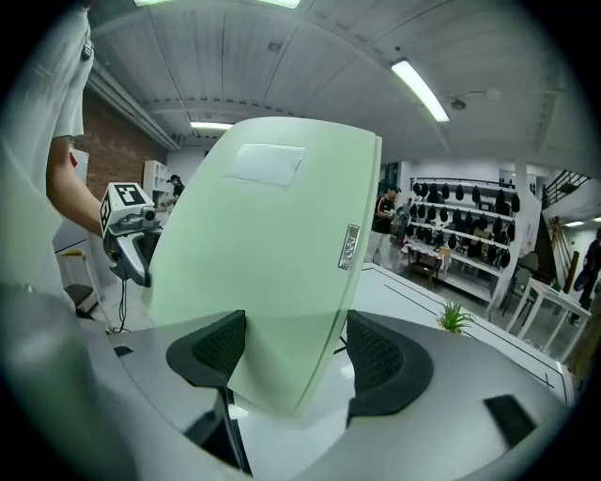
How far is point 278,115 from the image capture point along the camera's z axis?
2219mm

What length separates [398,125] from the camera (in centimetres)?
194.0

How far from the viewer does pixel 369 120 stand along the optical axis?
208.5 cm

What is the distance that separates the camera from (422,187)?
6.937ft

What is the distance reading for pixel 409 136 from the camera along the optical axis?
215.2 centimetres
